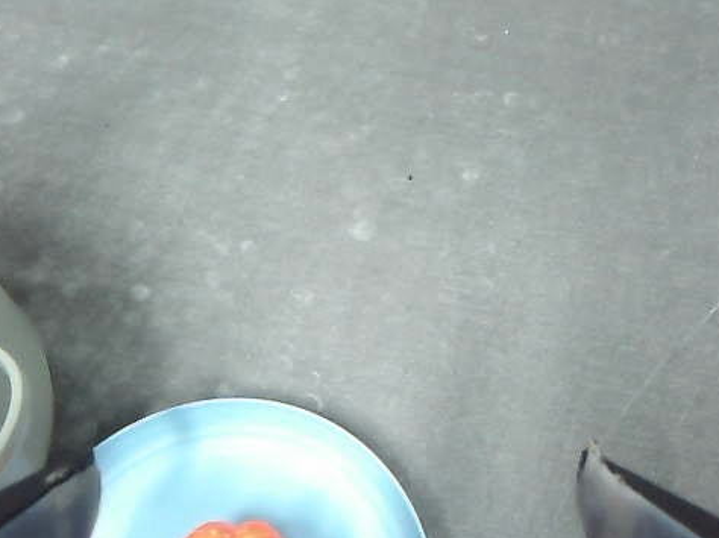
[request] From the tips of the fingers, how far is it to the plate seen at (232, 459)? In centimetres, please. No need to be exact.
[reply] I estimate 24 centimeters.
